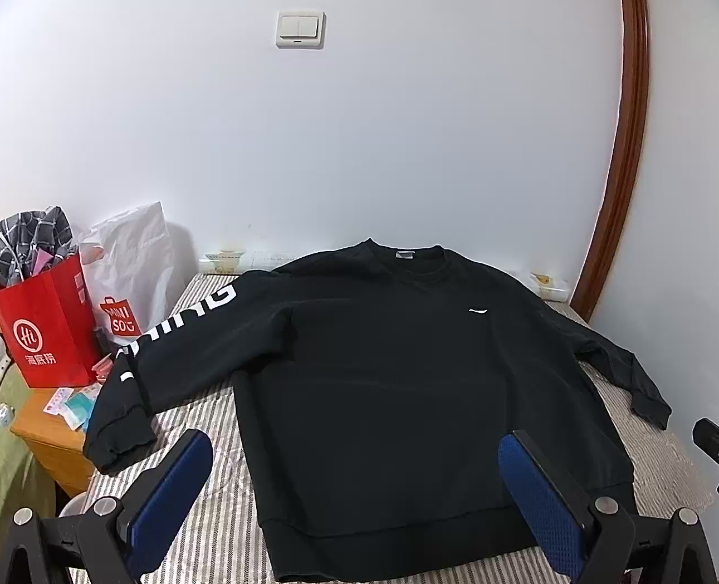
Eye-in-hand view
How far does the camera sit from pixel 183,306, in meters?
Close to 0.583 m.
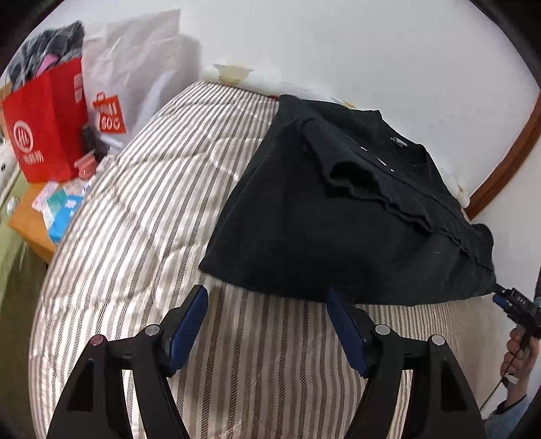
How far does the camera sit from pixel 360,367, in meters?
Close to 0.063 m.
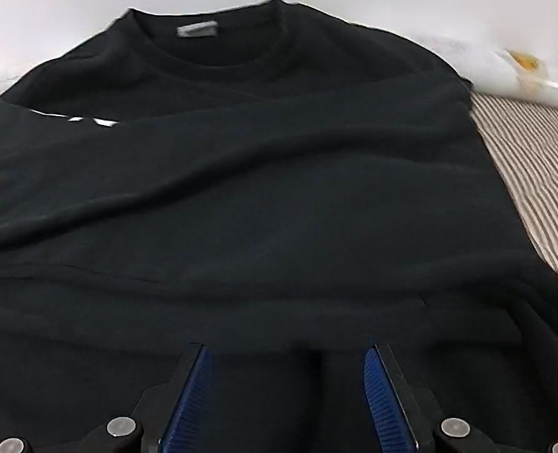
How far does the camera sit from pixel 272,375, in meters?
Close to 0.178 m.
